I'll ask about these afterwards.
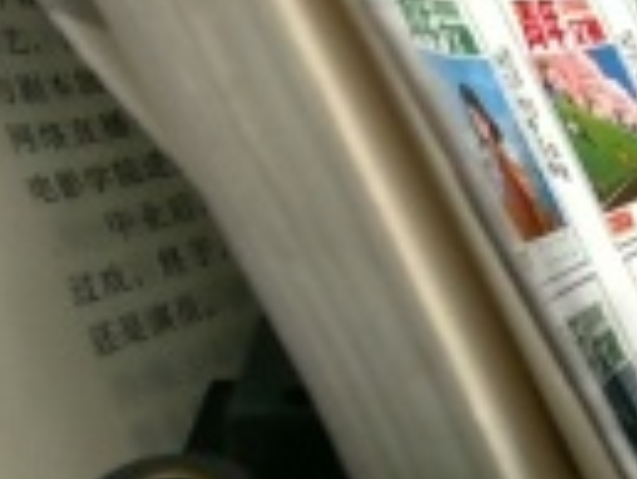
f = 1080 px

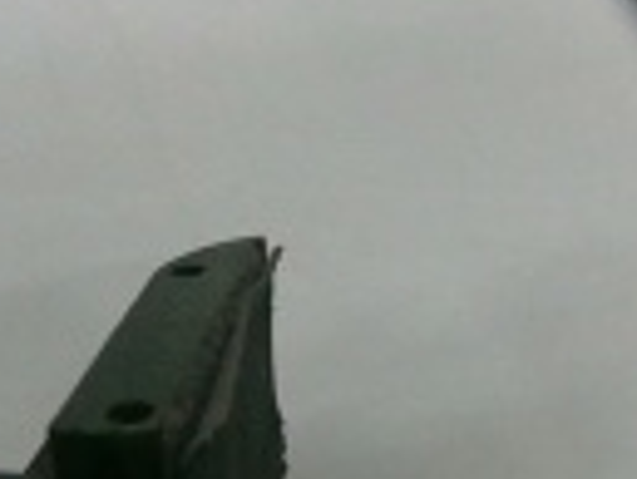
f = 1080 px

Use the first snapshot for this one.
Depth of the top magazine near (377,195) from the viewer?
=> Looks like 7.4 cm.
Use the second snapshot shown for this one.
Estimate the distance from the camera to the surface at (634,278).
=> The surface at (634,278) sits about 15.0 cm away.
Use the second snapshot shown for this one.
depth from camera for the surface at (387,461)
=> 12.8 cm, roughly.
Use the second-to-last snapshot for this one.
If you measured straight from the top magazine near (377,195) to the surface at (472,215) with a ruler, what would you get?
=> That's roughly 0.8 cm.
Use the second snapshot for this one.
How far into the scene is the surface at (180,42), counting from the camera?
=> Roughly 15.8 cm.
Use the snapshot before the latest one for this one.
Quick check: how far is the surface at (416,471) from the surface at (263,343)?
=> My estimate is 2.4 cm.
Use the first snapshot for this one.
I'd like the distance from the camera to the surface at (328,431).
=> I'd estimate 8.2 cm.
